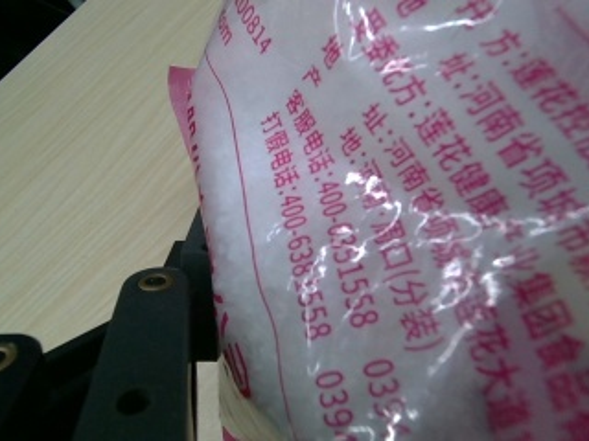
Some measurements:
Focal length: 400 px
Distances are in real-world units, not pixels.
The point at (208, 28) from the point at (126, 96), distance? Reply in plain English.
I get 76 millimeters.
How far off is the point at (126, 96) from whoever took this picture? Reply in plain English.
280 millimeters or so.
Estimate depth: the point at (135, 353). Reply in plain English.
About 48 millimeters.
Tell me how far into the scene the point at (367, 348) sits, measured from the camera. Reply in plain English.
Depth: 61 millimeters.
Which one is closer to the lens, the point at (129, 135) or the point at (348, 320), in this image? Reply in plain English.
Going with the point at (348, 320).
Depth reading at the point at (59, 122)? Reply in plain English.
299 millimeters.
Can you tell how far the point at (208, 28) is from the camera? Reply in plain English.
Estimated at 280 millimeters.
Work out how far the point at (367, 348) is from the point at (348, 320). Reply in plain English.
I'd say 5 millimeters.
